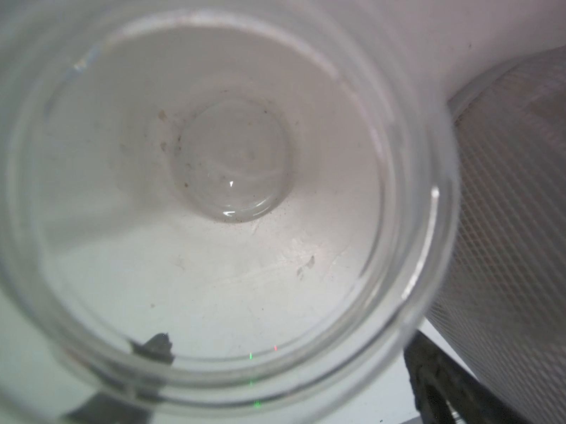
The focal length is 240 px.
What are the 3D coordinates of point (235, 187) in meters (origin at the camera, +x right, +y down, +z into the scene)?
(-0.027, -0.013, 0.137)

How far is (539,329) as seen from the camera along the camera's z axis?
3.20 inches

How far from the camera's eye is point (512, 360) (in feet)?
0.30

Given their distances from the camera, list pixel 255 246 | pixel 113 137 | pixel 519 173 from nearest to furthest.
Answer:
pixel 519 173 → pixel 113 137 → pixel 255 246

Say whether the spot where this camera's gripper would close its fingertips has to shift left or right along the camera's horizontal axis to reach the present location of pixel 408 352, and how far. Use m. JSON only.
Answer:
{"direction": "right", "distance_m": 0.047}

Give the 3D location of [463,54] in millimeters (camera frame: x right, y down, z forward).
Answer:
(104, -84, 133)

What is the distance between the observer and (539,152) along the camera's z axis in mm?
87

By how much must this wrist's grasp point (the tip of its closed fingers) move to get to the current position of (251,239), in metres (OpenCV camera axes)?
(-0.022, -0.034, 0.053)

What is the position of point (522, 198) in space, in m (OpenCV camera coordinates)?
(0.090, -0.005, 0.088)

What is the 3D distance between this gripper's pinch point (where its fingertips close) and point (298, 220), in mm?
70

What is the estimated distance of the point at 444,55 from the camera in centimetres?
13.1

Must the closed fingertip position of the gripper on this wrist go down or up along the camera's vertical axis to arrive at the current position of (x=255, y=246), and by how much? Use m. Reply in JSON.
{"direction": "up", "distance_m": 0.029}

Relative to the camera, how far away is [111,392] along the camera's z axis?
0.07 m

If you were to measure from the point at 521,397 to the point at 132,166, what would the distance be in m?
0.20

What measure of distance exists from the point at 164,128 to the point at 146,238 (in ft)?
0.19

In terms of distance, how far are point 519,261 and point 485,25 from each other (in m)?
0.13

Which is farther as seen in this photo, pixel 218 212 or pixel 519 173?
pixel 218 212

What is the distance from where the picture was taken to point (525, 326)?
85 millimetres

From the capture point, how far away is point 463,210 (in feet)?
0.36

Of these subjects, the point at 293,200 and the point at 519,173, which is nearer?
the point at 519,173

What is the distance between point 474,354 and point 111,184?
0.19 metres

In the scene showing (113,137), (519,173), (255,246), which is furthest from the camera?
(255,246)

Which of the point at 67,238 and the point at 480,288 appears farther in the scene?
the point at 67,238

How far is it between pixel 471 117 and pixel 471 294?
0.273 feet

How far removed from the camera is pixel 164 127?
0.12 metres

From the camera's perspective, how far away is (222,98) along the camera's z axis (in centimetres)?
12.2

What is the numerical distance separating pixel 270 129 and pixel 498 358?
0.466 feet
